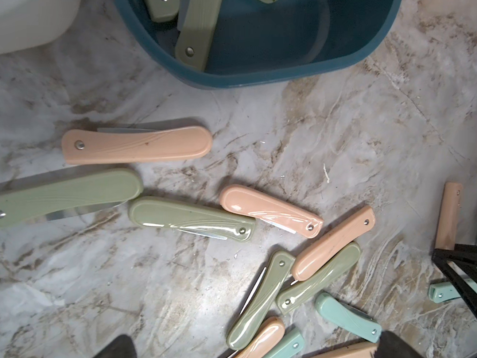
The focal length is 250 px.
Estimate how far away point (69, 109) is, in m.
0.165
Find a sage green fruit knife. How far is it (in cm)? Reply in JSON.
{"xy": [88, 193], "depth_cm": 17.1}
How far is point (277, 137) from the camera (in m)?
0.209
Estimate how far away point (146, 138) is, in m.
0.173
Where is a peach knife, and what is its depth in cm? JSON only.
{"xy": [244, 201], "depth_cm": 20.1}
